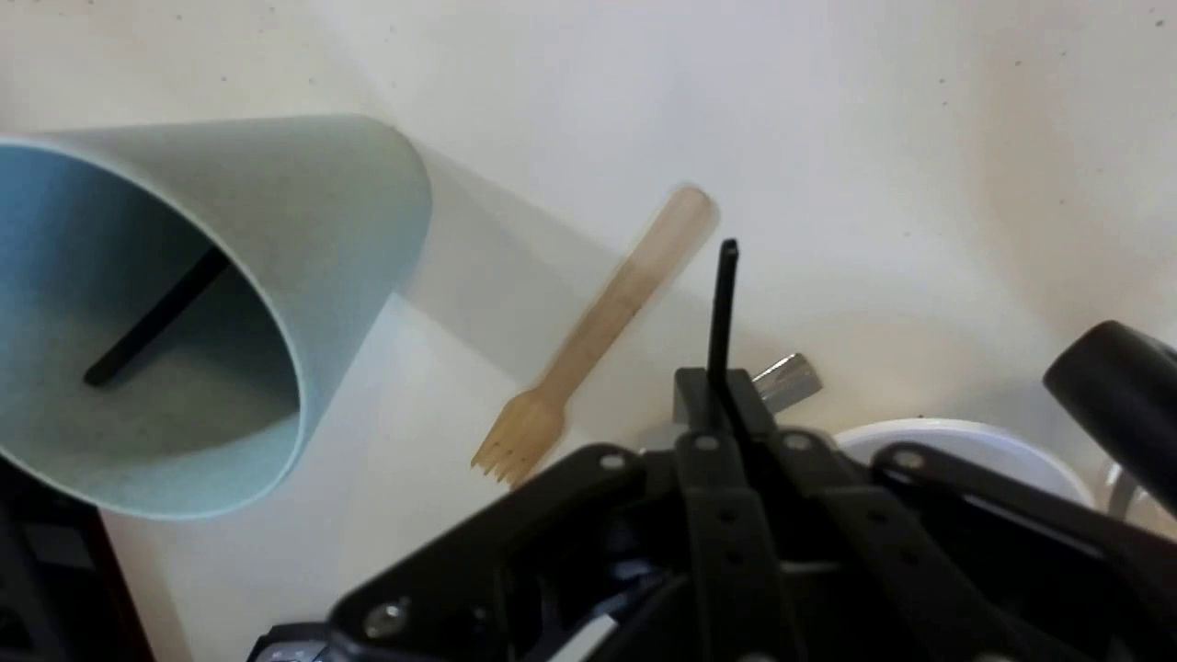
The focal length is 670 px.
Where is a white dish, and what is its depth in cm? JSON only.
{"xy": [976, 443], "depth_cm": 25.2}
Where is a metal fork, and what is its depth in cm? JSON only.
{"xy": [787, 382], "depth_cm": 26.2}
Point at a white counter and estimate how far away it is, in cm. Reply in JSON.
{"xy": [570, 111], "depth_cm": 22.8}
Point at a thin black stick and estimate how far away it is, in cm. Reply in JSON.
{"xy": [151, 321], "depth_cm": 17.5}
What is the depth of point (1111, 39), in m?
0.199
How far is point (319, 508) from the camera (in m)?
0.324
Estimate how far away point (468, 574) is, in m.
0.092
